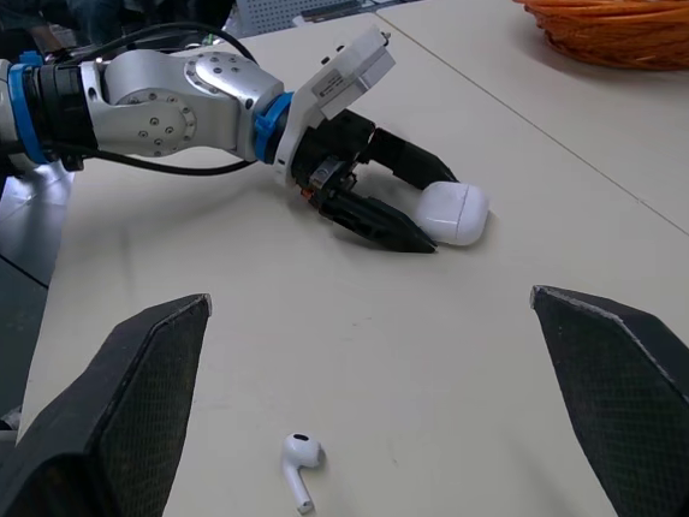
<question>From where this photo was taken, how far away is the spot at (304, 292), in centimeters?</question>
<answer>It's roughly 27.9 centimeters from the lens.</answer>
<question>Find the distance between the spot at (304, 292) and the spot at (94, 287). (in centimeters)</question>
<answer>About 14.1 centimeters, straight-line.</answer>
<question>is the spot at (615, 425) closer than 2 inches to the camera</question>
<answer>No.</answer>
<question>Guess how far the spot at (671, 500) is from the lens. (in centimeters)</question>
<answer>Roughly 6.4 centimeters.</answer>
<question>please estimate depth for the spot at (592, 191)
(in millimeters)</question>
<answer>Maybe 328 millimeters.</answer>
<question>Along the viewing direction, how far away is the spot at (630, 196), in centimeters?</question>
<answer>32.0 centimeters.</answer>
